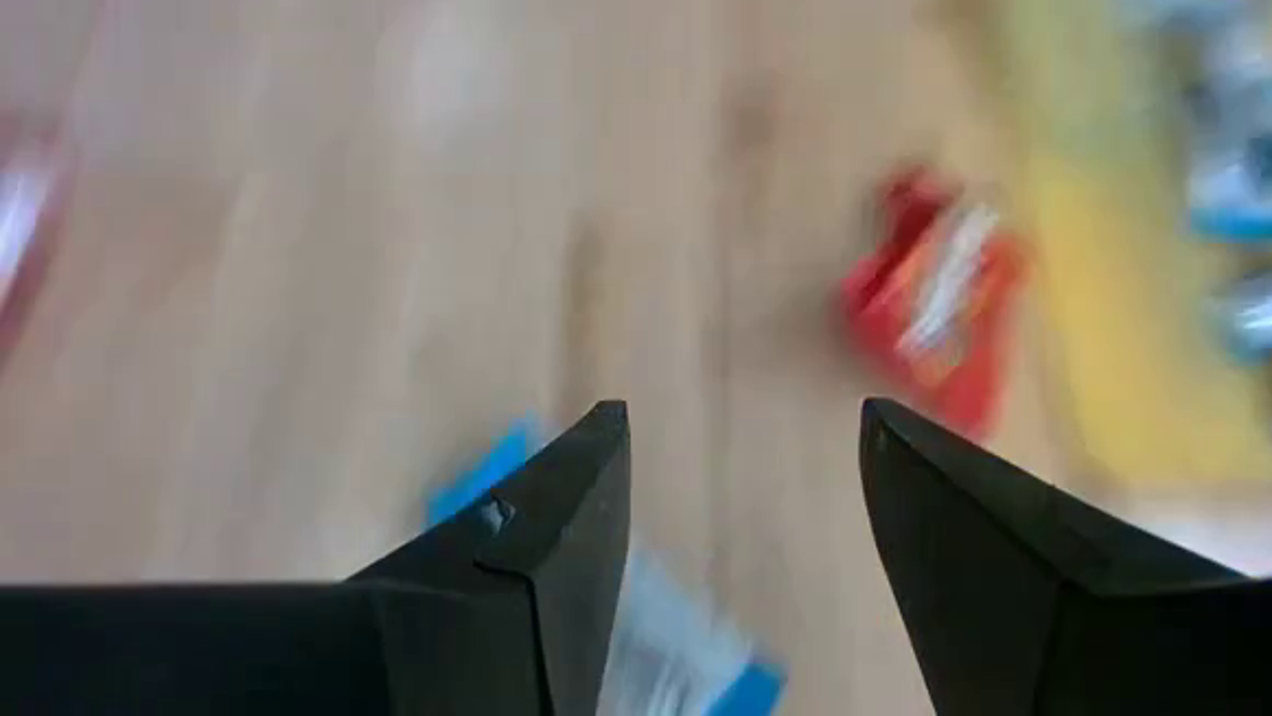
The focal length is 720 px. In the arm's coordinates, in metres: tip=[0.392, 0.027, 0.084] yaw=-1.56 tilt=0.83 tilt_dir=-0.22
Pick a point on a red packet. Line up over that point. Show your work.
Red packet: pixel (927, 292)
Where the gripper would land: (654, 529)
Gap right in the image: about 0.082 m
Gap up in the image: about 0.073 m
Image right, in the arm's axes = (cos(yaw), sin(yaw)) = (cos(-1.56), sin(-1.56)) = (0.011, -1.000)
Image up, in the arm's axes = (-sin(yaw), cos(yaw)) = (1.000, 0.011)
Move = gap right * image right + gap up * image up = 0.082 * (0.011, -1.000) + 0.073 * (1.000, 0.011) = (0.074, -0.081) m
Goal = tip + move = (0.392, 0.027) + (0.074, -0.081) = (0.466, -0.054) m
Length of the move = sqrt(0.074^2 + (-0.081)^2) = 0.110 m
Already lined up (within 0.02 m)? 0.110 >= 0.02, so no
